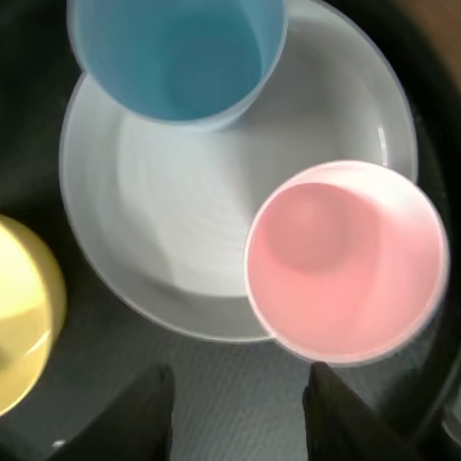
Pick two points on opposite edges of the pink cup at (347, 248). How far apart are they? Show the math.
Real size ≈ 7.6 cm
Edges: (347, 161), (347, 363)
Size in pixels = 363 − 161 = 202 px
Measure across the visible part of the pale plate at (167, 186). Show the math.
Real size ≈ 18.7 cm
Edges: (80, 241), (411, 122)
Size in pixels = √((411 − 80)² + (241 − 122)²) = 352 px
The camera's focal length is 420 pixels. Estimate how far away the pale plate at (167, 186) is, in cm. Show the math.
Depth = focal length × real size ÷ size in pixels = 420 × 18.7 ÷ 352 = 22.3 cm
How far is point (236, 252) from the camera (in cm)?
24.3
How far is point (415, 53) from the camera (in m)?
0.212
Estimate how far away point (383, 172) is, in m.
0.149
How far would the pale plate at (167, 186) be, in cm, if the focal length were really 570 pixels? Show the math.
Depth = focal length × real size ÷ size in pixels = 570 × 18.7 ÷ 352 = 30.3 cm
